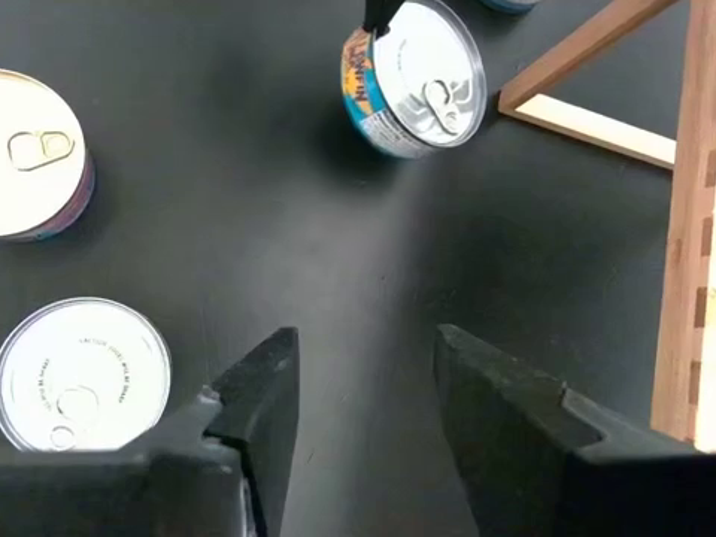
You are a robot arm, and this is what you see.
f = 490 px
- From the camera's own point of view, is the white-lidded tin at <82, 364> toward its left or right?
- left
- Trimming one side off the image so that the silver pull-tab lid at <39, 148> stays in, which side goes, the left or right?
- right
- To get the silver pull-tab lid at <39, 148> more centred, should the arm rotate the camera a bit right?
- no
